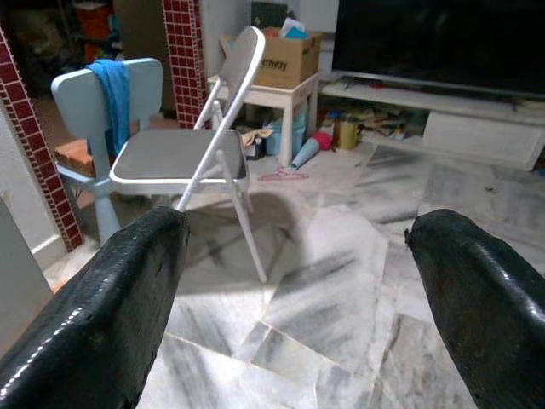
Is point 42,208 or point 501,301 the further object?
point 42,208

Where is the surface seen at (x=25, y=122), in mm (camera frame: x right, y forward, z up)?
(-732, 1021, 239)

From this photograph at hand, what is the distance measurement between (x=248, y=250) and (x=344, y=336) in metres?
0.475

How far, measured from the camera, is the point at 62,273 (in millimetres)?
1181

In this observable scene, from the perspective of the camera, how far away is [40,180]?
1103 millimetres

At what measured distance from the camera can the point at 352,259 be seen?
126.8cm

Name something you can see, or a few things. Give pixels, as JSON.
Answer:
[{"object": "cardboard box", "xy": [281, 60]}]

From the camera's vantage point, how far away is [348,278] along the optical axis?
119.1 cm

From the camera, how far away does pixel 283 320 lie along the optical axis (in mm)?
1042

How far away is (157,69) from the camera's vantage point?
3.828 ft

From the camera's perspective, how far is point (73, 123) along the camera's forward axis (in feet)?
3.238

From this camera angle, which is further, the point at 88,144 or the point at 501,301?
the point at 88,144

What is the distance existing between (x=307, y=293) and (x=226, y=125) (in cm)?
61.0

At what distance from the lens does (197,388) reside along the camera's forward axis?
87.4 centimetres

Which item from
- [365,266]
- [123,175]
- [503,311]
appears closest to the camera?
[503,311]

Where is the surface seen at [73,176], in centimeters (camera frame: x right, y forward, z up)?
(-67.4, 117.2, 8.7)

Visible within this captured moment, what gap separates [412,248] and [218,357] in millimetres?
954

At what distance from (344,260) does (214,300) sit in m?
0.491
